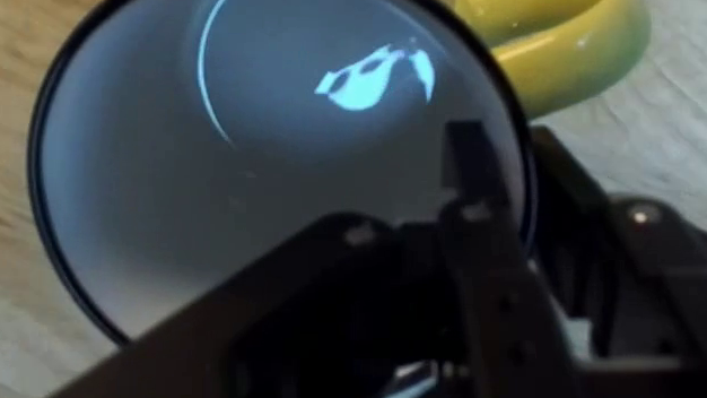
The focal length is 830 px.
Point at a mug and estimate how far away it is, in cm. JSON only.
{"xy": [261, 81], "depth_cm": 22.8}
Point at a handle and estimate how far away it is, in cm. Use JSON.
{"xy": [542, 36], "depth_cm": 17.5}
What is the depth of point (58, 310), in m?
0.260
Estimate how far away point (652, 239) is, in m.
0.121
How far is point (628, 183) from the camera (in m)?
0.250
